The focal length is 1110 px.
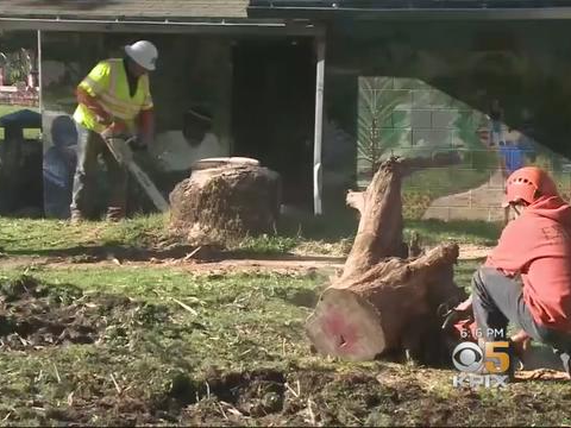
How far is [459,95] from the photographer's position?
1340 centimetres

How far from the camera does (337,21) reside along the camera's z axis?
43.8 feet

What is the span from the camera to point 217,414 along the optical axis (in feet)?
18.0

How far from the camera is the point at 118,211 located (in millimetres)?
13182

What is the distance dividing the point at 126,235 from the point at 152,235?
300 millimetres

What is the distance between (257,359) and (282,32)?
7.45 m

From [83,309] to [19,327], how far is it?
62cm

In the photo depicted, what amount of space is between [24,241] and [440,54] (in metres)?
5.36

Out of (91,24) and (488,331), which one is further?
(91,24)

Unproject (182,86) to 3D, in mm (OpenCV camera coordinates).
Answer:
(-1303, -1620, 14089)

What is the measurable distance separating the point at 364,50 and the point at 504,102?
178 centimetres

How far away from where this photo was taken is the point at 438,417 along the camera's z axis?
17.8ft

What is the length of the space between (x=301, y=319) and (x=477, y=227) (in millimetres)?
5627

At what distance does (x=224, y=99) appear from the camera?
46.2 ft

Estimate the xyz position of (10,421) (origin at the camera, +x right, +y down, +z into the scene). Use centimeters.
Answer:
(-130, 98, 525)

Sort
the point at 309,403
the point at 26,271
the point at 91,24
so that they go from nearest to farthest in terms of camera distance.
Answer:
the point at 309,403
the point at 26,271
the point at 91,24

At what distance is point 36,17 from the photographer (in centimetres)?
1352

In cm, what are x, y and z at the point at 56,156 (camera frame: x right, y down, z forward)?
(-290, -73, 1405)

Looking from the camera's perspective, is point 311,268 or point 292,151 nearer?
point 311,268

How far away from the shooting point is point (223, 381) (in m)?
5.92

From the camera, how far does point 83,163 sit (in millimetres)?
13094

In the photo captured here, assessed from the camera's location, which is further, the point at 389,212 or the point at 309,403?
the point at 389,212

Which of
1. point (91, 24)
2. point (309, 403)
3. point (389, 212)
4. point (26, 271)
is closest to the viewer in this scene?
point (309, 403)
